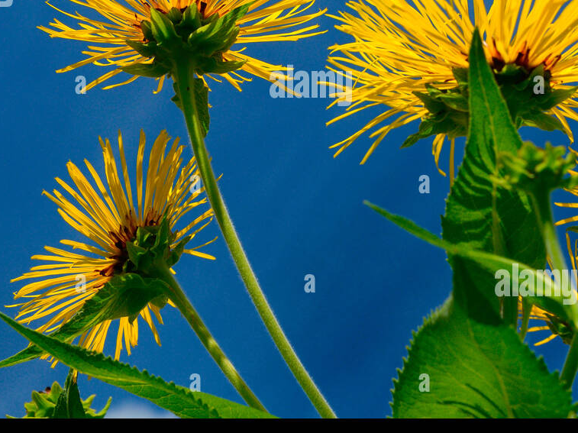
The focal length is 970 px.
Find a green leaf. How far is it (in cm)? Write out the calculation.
Pixel: (488, 195)
Opposite edges: (478, 29), (488, 315)
Apparent span = sqrt((488 - 478)^2 + (315 - 29)^2) = 286 px
True span: about 7.6 cm
Distance = focal length * true span / apparent span = 970 * 7.6 / 286 = 25.8 cm
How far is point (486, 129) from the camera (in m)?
0.252
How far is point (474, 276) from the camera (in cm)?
24.2
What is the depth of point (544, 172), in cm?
23.0
